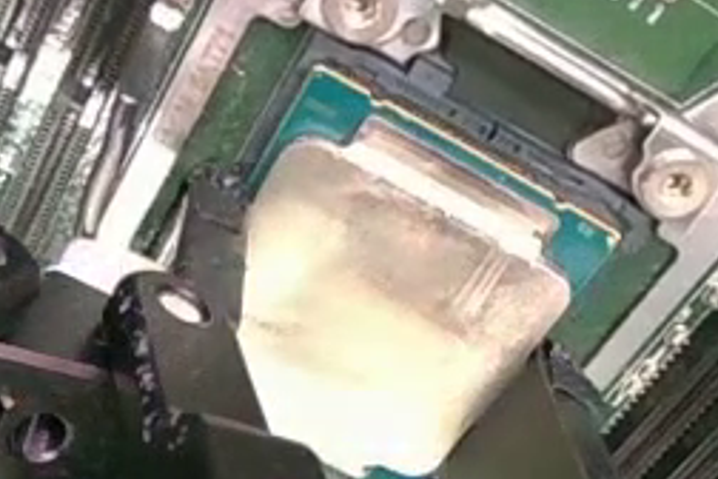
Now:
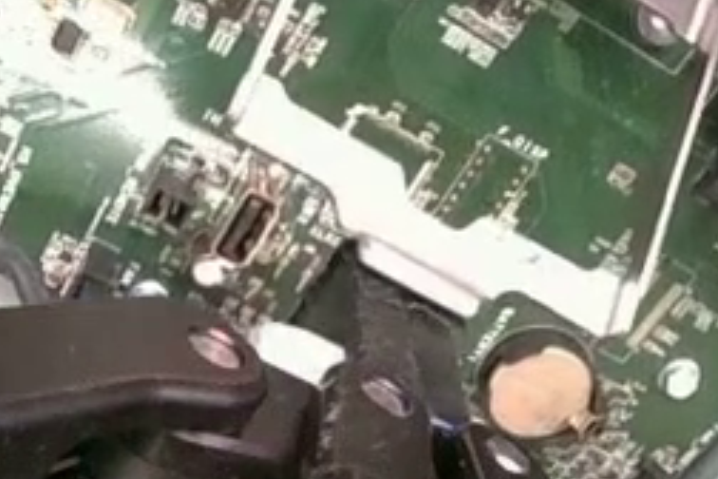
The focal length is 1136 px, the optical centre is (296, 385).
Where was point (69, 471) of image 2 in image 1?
on the gripper
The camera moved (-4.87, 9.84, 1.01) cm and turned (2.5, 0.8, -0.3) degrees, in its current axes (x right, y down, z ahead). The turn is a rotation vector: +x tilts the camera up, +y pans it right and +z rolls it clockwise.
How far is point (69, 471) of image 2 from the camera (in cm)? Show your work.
Match in image 1: it moves with the camera, so can't triangulate
Depth by eye: about 11.1 cm
